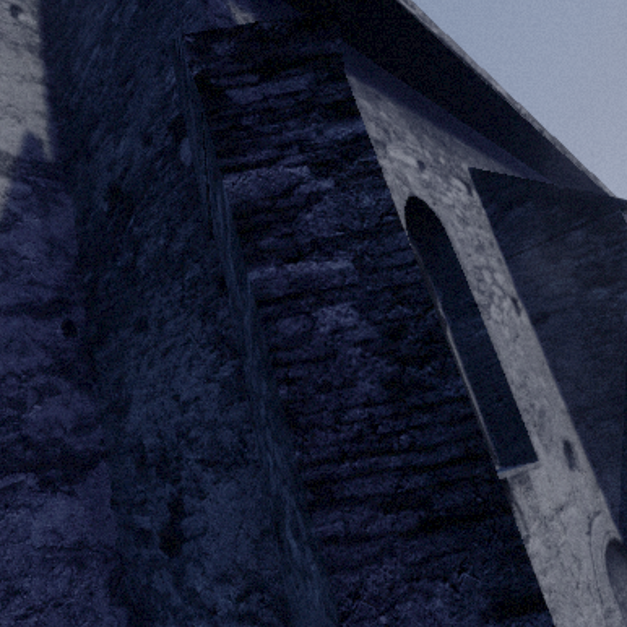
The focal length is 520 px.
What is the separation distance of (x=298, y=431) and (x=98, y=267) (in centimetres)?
358

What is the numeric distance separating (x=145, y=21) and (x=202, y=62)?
270 cm

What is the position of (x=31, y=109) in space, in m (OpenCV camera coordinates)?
(-3.01, -2.18, 5.19)

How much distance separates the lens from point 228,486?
10.7 feet

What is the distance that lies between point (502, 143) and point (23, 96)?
671 cm

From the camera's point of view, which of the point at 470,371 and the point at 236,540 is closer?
the point at 236,540

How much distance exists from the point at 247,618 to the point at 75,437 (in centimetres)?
211

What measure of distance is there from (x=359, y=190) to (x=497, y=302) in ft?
13.3

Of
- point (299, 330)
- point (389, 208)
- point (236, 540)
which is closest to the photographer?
point (299, 330)

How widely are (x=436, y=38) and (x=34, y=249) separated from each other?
458 cm

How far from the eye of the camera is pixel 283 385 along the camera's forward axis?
1782 mm

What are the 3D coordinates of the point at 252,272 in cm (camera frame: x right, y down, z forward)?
(-24, -15, 192)

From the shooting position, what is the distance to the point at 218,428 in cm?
335

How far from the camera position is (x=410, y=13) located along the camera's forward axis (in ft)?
17.2

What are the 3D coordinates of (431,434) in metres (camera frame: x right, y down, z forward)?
(0.37, 0.40, 1.79)

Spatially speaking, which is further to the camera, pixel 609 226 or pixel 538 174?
pixel 538 174

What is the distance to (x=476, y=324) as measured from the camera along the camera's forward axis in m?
5.32

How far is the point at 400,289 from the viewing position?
1.97 metres

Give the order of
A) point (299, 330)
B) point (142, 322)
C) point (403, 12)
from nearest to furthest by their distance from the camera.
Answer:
point (299, 330) → point (142, 322) → point (403, 12)

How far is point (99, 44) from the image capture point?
15.9 feet

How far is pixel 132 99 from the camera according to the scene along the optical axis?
4358 mm

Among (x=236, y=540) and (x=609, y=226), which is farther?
(x=609, y=226)

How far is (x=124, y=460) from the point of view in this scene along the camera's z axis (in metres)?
4.12
